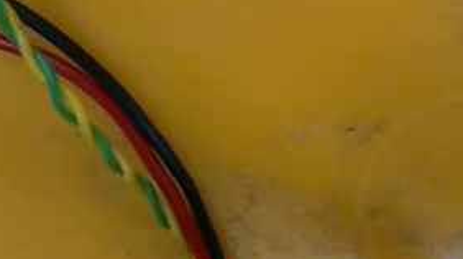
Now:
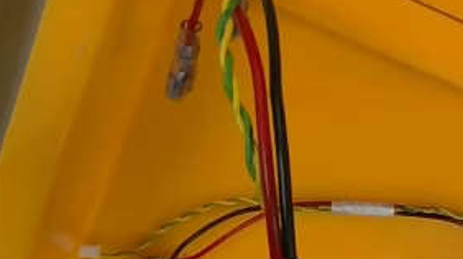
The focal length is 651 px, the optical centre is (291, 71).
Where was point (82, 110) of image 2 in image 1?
out of view
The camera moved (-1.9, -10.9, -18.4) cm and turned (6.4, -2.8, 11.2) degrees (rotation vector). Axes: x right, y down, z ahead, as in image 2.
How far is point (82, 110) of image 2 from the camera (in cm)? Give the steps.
Same point in image 1: out of view, so can't triangulate
Depth by eye ≈ 17.6 cm
